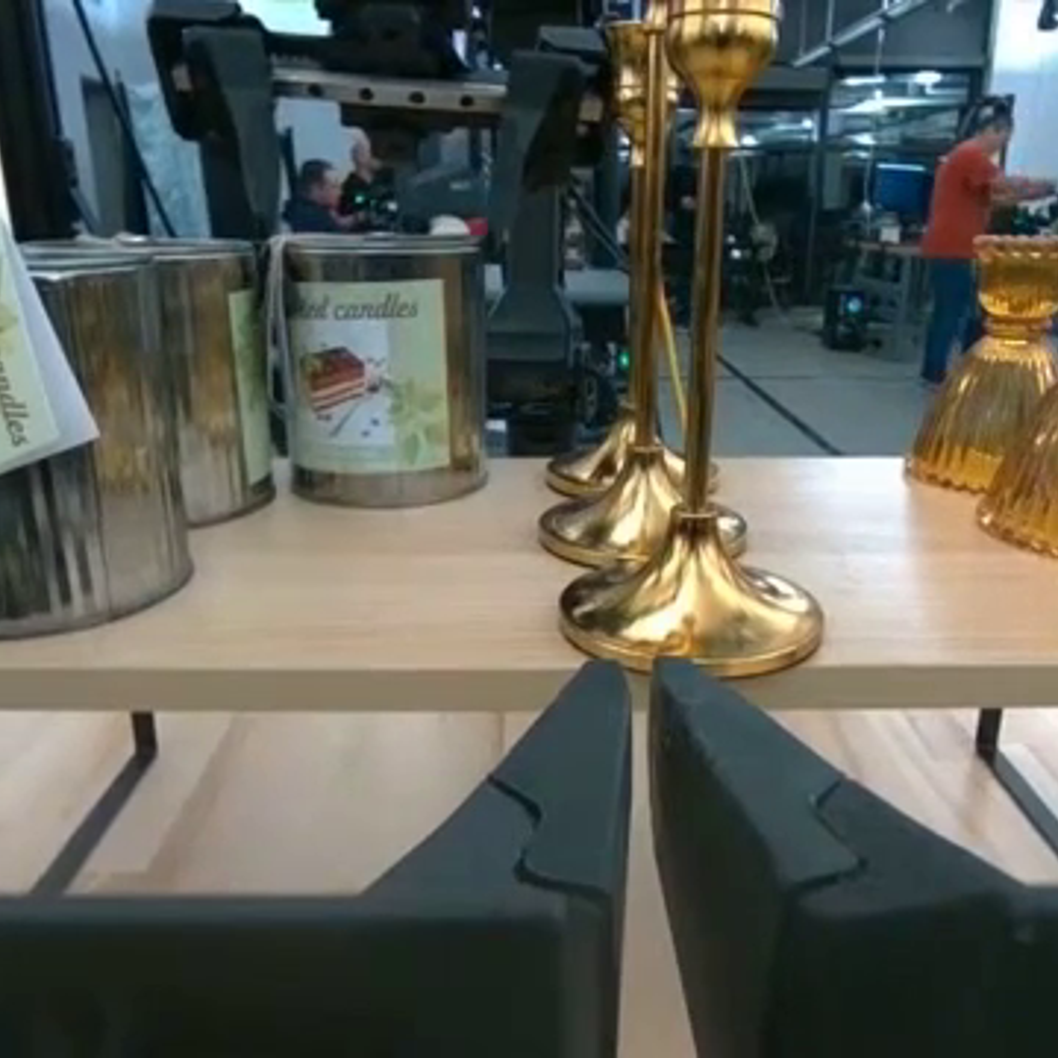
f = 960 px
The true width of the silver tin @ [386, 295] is 2.8 inches.
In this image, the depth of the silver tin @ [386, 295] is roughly 12.4 inches.
